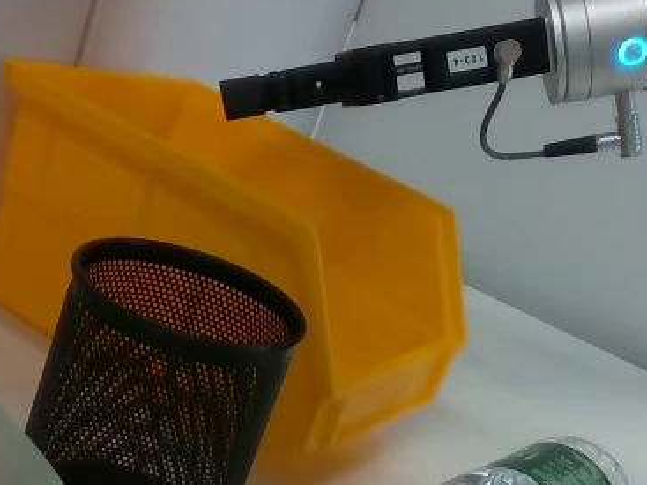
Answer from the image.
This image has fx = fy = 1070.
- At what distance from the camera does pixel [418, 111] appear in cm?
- around 90.5 cm
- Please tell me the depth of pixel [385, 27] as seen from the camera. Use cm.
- around 90.8 cm
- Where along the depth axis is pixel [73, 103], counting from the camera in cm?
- around 48.8 cm
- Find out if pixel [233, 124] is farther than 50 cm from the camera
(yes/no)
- yes
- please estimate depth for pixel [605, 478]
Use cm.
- around 45.6 cm
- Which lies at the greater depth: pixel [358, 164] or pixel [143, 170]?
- pixel [358, 164]
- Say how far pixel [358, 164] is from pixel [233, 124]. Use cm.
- around 8.1 cm
